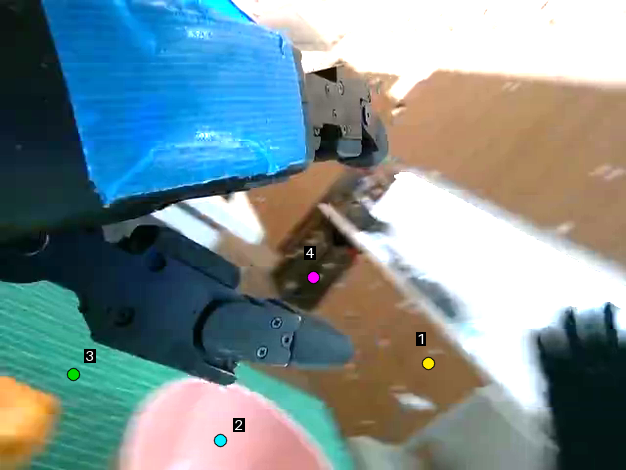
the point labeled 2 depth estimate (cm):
34
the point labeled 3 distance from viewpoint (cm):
35
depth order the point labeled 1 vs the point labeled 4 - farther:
point labeled 4
